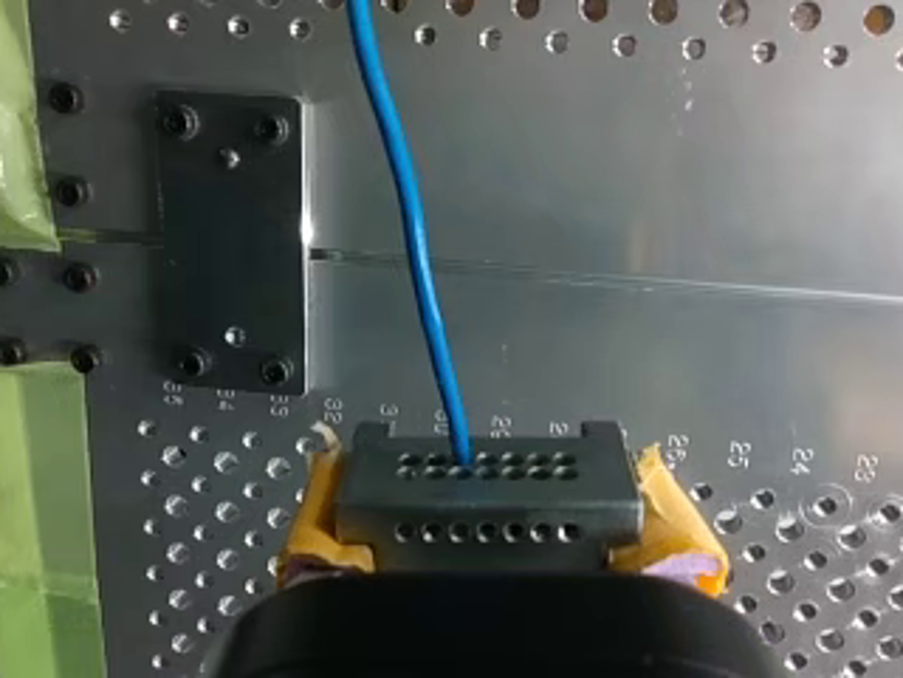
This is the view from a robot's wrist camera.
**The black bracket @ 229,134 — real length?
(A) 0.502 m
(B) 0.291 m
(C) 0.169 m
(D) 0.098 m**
(D)

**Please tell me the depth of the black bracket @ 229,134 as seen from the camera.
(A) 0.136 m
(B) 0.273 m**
(B)

